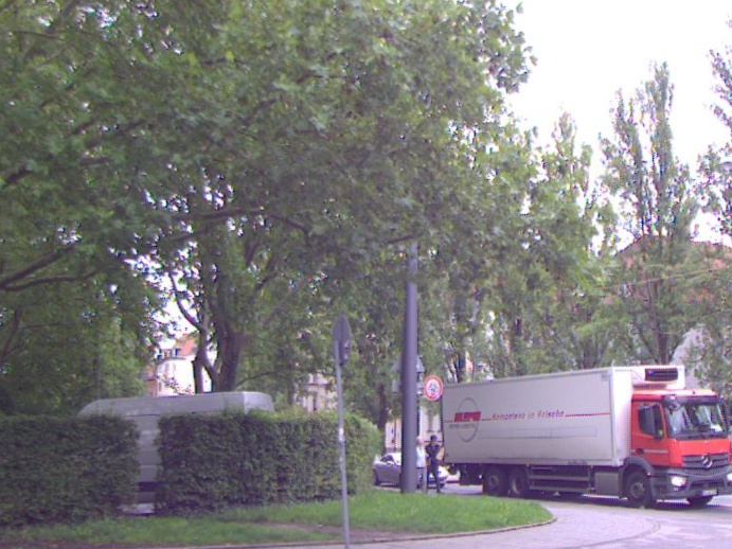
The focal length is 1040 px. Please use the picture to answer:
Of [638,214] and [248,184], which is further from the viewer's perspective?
[638,214]

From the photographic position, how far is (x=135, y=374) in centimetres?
5439

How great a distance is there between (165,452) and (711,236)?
49.1m

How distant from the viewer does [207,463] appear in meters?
18.0

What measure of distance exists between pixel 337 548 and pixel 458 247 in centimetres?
396

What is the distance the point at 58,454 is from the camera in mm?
15498

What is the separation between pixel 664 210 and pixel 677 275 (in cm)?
706

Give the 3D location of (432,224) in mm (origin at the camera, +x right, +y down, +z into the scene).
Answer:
(884, -620, 13791)

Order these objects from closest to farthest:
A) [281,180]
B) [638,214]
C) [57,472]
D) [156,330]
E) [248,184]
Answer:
[281,180], [248,184], [57,472], [156,330], [638,214]

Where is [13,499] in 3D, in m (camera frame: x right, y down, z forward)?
(-4.95, 3.05, 14.72)

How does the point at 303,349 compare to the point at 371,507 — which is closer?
the point at 371,507

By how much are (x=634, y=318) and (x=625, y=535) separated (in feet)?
175

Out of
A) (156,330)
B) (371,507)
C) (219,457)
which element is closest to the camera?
(371,507)

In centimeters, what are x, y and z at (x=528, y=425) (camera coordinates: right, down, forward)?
(489, 434, 3086)

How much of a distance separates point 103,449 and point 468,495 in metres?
6.97

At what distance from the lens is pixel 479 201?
13.7m

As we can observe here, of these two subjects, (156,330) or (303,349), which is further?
(156,330)

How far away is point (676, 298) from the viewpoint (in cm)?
6024

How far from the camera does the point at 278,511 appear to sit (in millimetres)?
16819

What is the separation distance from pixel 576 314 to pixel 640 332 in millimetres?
5354

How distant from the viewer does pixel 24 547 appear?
40.5ft

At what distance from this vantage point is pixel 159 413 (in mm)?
17986

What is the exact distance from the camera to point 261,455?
753 inches
